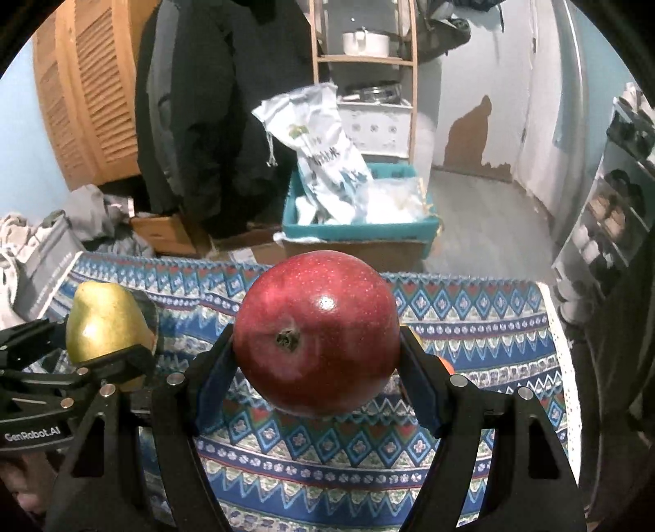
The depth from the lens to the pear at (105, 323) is 0.103 m.
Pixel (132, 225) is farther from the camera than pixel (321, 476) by 0.692 m.
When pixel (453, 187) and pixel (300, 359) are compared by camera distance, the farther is pixel (453, 187).
